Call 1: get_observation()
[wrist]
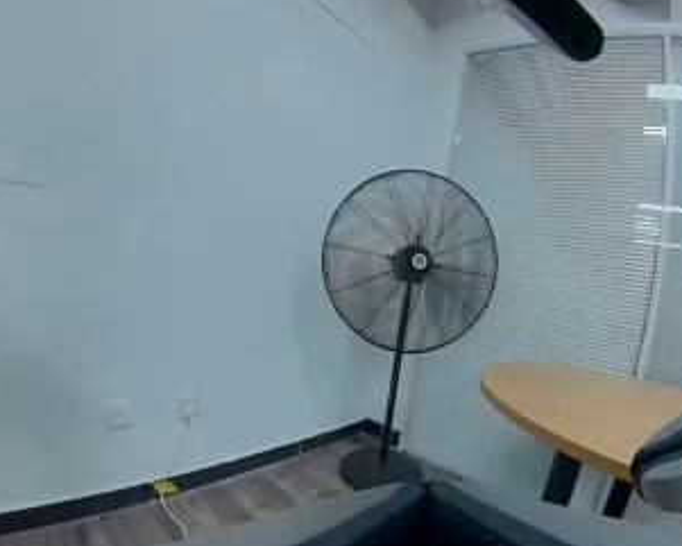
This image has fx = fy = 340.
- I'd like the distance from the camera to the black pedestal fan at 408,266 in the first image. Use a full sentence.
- Seen from the camera, the black pedestal fan at 408,266 in the first image lies at a depth of 148.9 cm.
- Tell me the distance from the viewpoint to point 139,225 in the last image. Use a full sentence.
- Along the camera's viewing axis, point 139,225 in the last image is 115.4 cm out.
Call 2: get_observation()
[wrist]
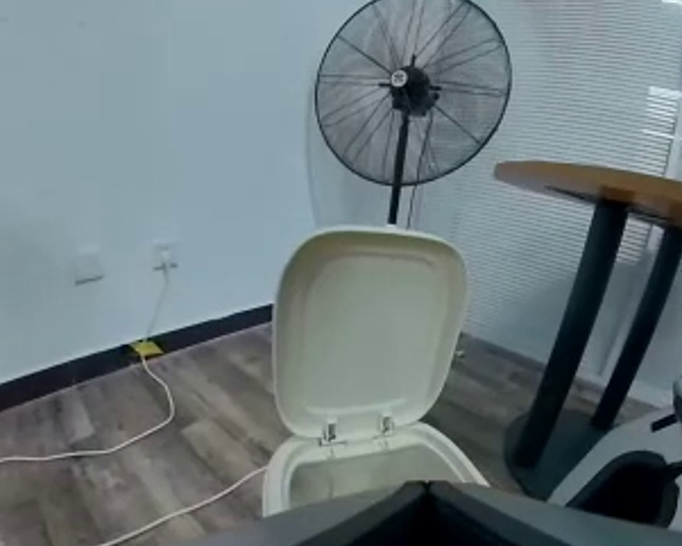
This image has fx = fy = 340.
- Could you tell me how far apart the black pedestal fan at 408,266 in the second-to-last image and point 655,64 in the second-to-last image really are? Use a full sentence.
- The actual distance between the black pedestal fan at 408,266 in the second-to-last image and point 655,64 in the second-to-last image is close to 161.9 cm.
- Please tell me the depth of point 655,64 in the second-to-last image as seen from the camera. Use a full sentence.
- Relative to the camera, point 655,64 in the second-to-last image sits at a depth of 113.0 cm.
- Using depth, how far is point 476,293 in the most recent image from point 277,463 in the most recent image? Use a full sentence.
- Measured point to point, point 476,293 in the most recent image and point 277,463 in the most recent image are 150.5 cm apart.
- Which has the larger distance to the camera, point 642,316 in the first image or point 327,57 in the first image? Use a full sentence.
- Seen from the camera, of point 642,316 in the first image and point 327,57 in the first image the further one is point 327,57 in the first image.
